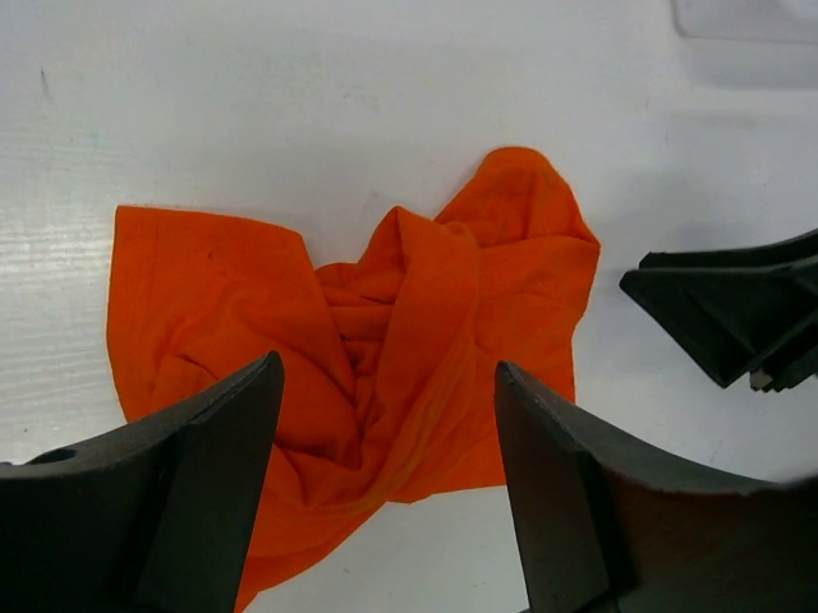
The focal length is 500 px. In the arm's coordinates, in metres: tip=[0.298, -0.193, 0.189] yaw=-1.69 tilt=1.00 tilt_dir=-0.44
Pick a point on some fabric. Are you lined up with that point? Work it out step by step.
Fabric: at (390, 341)
Where the gripper would land if lowered vertically: (286, 350)
Offset right in the image ≈ 0.050 m
Offset up in the image ≈ 0.006 m
Image right, in the arm's axes = (cos(yaw), sin(yaw)) = (cos(-1.69), sin(-1.69)) = (-0.119, -0.993)
Image up, in the arm's axes = (-sin(yaw), cos(yaw)) = (0.993, -0.119)
Move = offset right * image right + offset up * image up = 0.050 * (-0.119, -0.993) + 0.006 * (0.993, -0.119) = (0.000, -0.050) m
Target = tip + move = (0.298, -0.193) + (0.000, -0.050) = (0.298, -0.243) m
Length of the move = sqrt(0.000^2 + (-0.050)^2) = 0.050 m
Lined up (within 0.02 m)? 0.050 >= 0.02, so no
